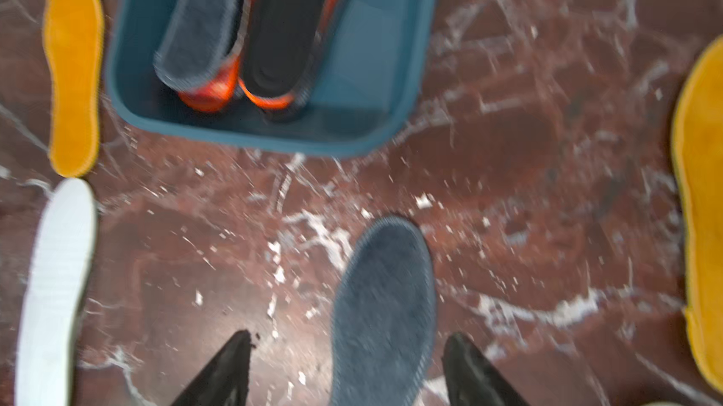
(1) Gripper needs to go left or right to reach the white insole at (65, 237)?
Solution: Left
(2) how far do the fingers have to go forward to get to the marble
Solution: 0.153 meters
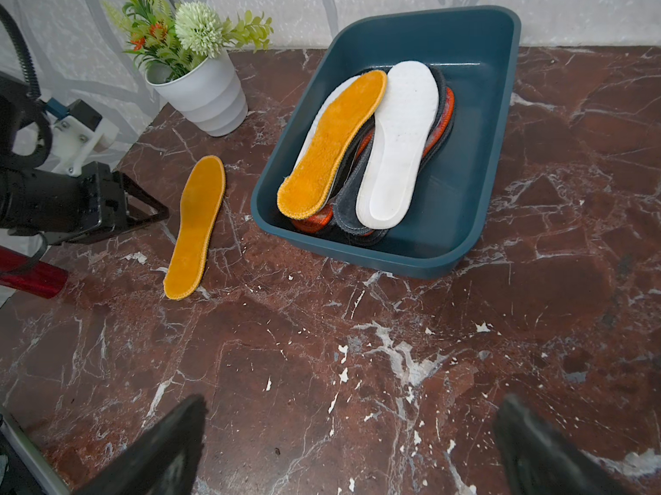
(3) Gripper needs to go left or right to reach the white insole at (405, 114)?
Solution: Right
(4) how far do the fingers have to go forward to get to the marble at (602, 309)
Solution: 0.147 meters
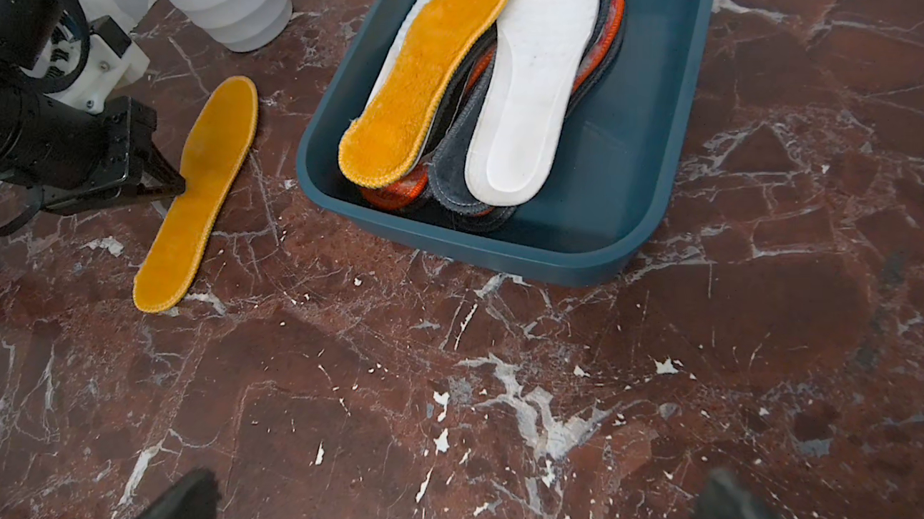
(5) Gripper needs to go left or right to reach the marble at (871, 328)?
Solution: Right
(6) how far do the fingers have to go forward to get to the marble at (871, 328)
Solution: 0.155 meters
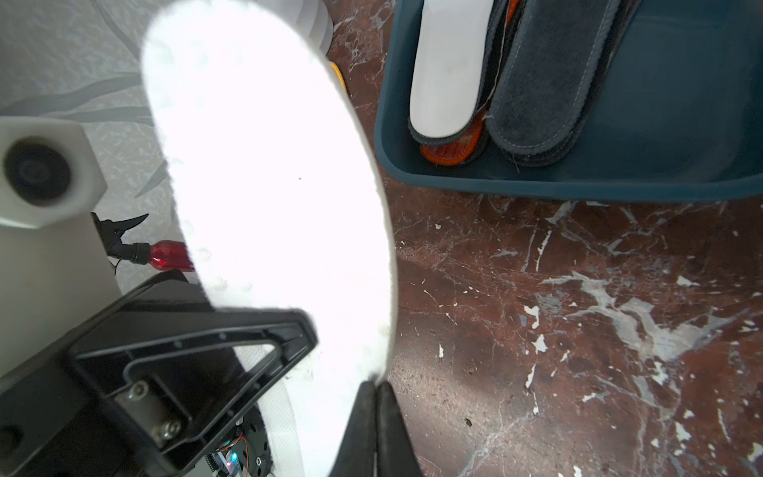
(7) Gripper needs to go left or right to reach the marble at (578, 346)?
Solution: Right
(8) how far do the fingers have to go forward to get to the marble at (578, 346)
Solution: 0.083 meters
